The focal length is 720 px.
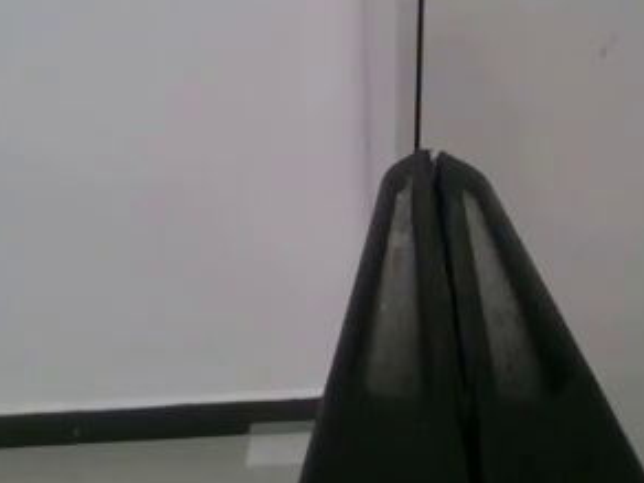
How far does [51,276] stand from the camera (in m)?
0.863

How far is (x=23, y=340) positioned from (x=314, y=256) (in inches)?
15.33

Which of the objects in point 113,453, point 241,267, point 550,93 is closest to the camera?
point 550,93

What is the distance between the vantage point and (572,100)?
0.377m

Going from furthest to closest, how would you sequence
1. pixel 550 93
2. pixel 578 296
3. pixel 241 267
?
pixel 241 267 → pixel 578 296 → pixel 550 93

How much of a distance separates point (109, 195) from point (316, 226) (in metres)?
0.227

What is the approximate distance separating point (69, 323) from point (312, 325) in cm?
30.1

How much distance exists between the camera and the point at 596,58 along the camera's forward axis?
1.184 ft

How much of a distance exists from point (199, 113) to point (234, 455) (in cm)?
54.2

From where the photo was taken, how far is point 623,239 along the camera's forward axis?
44.6cm

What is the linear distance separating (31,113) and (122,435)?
20.70 inches

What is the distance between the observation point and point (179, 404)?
1027mm

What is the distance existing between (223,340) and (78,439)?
11.32 inches

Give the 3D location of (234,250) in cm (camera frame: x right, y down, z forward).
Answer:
(-10.1, 0.9, 84.3)

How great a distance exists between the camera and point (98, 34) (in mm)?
668

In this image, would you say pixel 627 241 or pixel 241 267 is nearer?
pixel 627 241

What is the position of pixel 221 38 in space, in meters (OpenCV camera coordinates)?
(-0.095, -0.191, 0.671)

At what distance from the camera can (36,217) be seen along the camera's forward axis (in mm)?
802

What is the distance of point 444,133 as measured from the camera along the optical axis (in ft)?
1.264

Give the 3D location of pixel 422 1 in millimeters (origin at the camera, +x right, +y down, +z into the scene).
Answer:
(48, -116, 337)

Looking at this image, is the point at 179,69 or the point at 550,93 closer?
the point at 550,93

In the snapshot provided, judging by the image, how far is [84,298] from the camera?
2.910ft
